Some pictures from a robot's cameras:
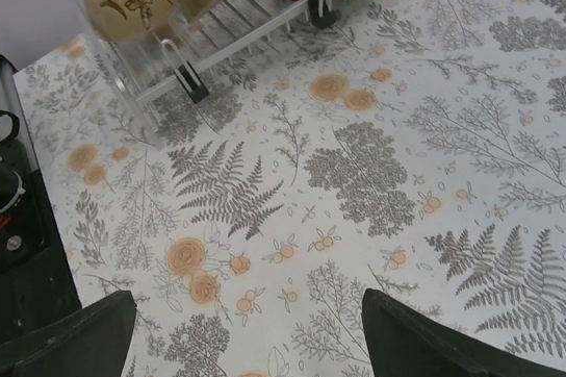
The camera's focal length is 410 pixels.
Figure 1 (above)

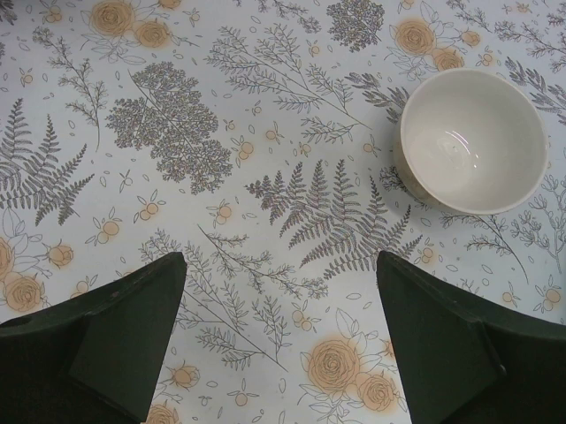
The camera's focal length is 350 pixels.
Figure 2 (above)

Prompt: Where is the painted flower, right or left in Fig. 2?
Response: left

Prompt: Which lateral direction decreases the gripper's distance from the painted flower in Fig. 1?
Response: left

